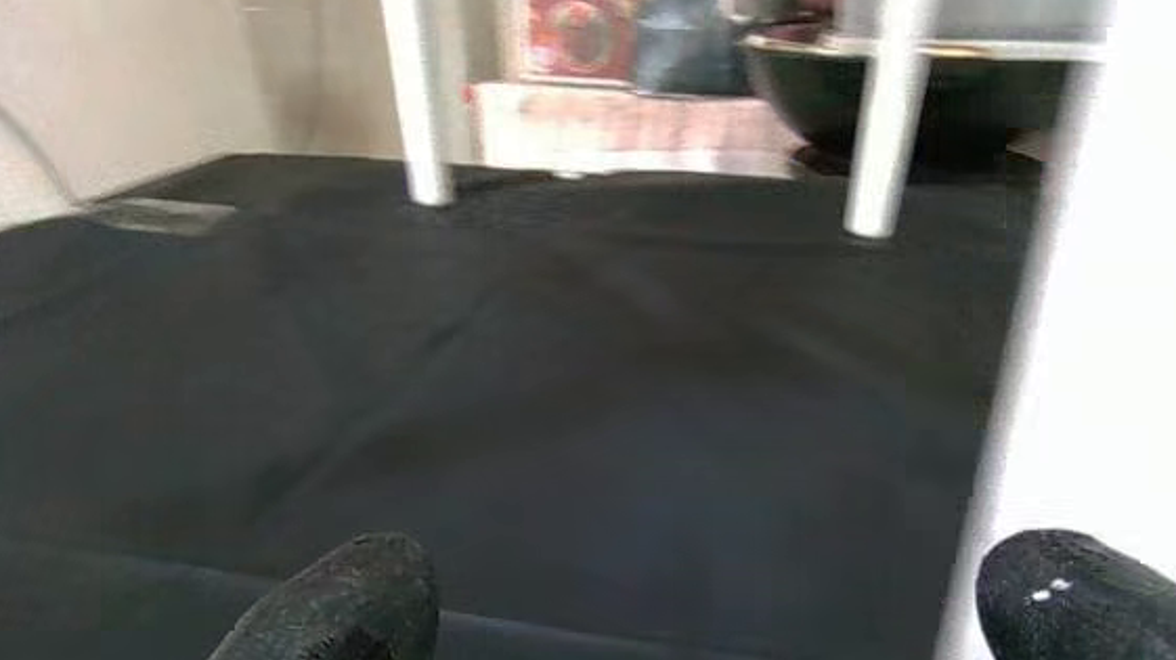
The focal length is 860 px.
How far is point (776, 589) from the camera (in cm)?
25.6
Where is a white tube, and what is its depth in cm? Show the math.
Position in the image: (873, 170)
Edges: (864, 92), (920, 101)
Span in the image = √((920 − 864)² + (101 − 92)²) = 57 px
Physical span ≈ 3.2 cm
Distance = focal length × physical span ÷ span in the image = 860 × 3.2 ÷ 57 = 48.3 cm
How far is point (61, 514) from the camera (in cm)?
28.5
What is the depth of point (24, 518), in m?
0.284
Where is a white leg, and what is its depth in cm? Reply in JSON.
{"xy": [1147, 405], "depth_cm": 11.1}
